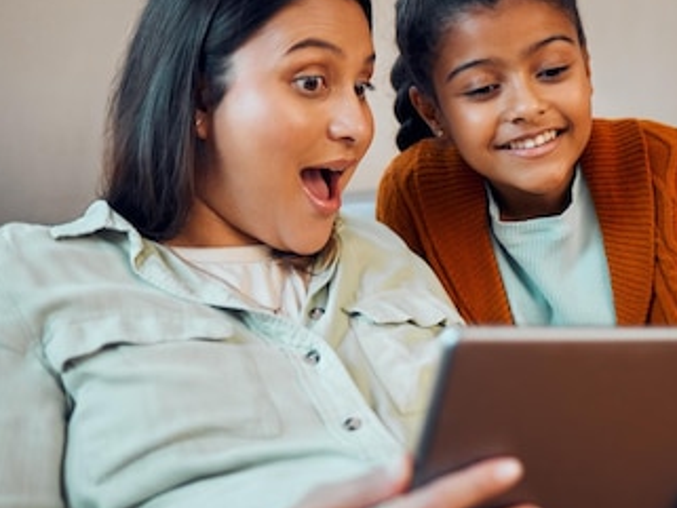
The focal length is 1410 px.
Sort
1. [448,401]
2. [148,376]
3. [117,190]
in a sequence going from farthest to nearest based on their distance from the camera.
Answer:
[117,190] > [148,376] > [448,401]

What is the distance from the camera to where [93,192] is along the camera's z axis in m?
1.89

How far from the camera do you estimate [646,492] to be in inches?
38.1

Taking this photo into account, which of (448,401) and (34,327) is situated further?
(34,327)

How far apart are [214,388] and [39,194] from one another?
738mm

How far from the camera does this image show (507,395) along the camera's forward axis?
0.87 m

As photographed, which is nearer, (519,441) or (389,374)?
(519,441)

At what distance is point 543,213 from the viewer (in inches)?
62.8

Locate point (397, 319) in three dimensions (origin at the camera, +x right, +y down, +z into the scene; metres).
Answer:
(0.06, 0.06, 1.32)

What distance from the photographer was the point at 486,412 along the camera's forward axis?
87 centimetres

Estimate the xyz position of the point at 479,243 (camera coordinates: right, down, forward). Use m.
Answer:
(0.16, -0.01, 1.58)

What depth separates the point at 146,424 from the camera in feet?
3.64

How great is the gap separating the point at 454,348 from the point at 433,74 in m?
0.79

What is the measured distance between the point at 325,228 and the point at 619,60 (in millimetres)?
1607

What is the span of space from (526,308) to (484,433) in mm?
708

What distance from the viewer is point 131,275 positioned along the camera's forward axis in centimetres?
125

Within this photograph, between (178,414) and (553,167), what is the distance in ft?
1.85

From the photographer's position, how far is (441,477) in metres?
0.89

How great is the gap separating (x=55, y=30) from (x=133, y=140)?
51cm

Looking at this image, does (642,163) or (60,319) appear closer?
(60,319)

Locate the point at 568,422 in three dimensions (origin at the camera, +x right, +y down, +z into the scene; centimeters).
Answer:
(15, 11, 90)

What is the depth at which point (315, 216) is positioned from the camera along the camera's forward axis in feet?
4.35

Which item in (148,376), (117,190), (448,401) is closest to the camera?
(448,401)
